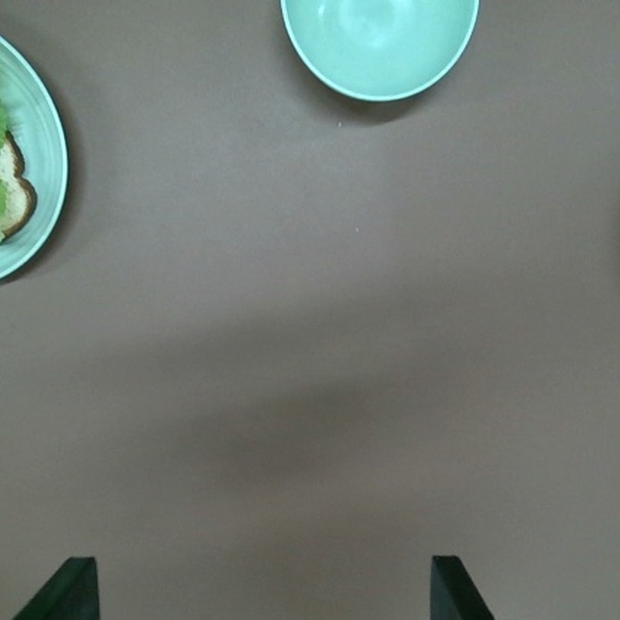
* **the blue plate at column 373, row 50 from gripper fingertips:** 39 cm
